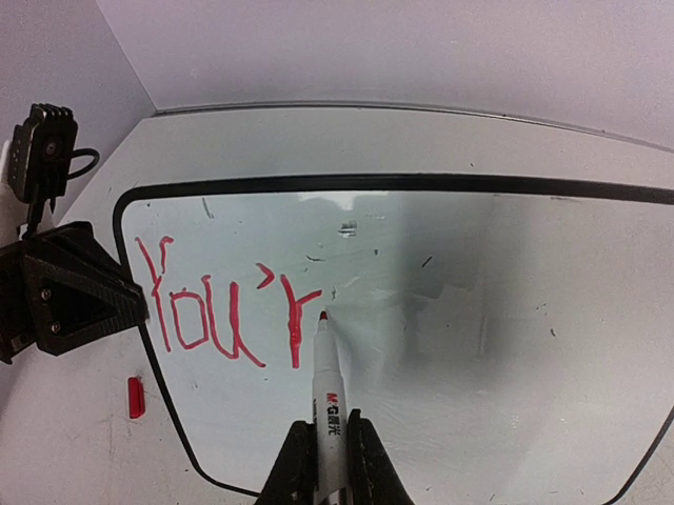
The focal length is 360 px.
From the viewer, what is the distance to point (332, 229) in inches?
5.29

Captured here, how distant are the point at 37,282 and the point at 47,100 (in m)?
0.566

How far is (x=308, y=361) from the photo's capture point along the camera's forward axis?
0.161 metres

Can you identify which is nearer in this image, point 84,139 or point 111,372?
point 111,372

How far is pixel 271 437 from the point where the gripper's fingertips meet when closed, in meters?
0.116

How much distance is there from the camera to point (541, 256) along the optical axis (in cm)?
11.7

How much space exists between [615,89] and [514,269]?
0.440 metres

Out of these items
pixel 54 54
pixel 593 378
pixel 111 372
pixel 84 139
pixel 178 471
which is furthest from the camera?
pixel 84 139

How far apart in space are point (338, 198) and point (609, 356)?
0.137m

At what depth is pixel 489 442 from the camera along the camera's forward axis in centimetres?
15.4

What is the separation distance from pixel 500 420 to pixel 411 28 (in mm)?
461

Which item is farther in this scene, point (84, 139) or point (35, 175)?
point (84, 139)

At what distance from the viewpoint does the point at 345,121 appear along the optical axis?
48.8 centimetres

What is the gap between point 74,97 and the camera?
1.760ft

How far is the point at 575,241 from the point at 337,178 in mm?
91

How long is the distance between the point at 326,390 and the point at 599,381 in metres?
0.129

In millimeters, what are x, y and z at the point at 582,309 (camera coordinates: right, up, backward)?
(101, -22, -119)

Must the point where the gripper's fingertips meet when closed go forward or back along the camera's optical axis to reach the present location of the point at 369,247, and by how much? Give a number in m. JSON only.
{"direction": "forward", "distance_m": 0.039}

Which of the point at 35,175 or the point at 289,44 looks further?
the point at 289,44

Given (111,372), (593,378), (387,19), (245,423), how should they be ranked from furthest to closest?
(387,19) → (111,372) → (245,423) → (593,378)

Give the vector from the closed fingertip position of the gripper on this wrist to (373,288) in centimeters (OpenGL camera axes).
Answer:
(1.5, 3.8, -4.5)

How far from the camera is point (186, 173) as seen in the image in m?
0.504

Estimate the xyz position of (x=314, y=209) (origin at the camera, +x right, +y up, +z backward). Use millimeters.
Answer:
(-5, 16, -133)

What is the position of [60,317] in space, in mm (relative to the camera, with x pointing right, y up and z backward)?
(-157, -37, -171)

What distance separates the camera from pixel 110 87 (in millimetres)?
610

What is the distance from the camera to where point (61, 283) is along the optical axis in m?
0.168

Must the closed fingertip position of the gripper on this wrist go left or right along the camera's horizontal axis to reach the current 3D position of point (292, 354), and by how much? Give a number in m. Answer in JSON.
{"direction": "left", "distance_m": 0.019}
